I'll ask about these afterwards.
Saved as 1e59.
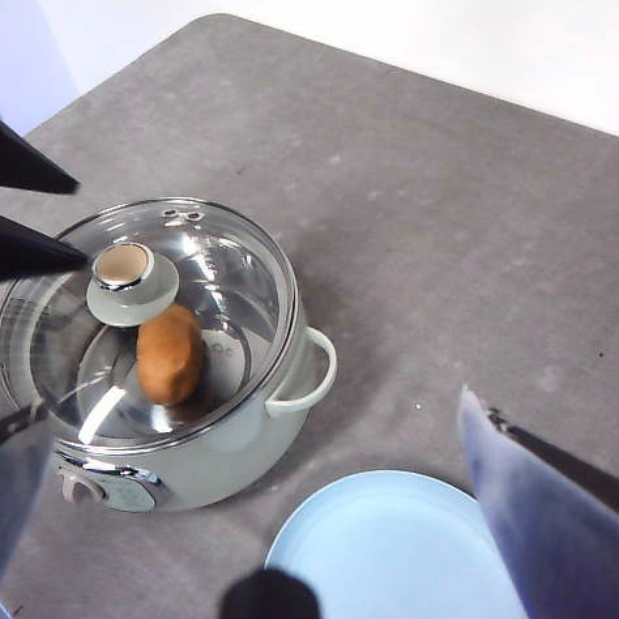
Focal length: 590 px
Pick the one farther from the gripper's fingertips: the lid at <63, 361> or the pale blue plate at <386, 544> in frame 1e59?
lid
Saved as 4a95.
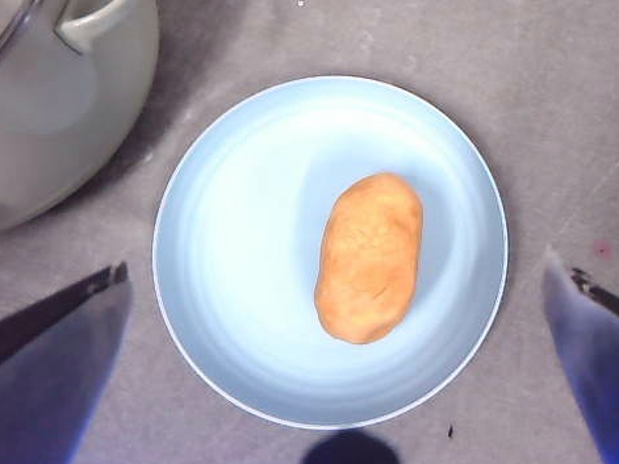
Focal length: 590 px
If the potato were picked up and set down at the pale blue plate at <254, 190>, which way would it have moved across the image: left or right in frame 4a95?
left
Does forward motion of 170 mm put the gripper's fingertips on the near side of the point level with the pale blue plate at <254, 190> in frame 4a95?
Yes.
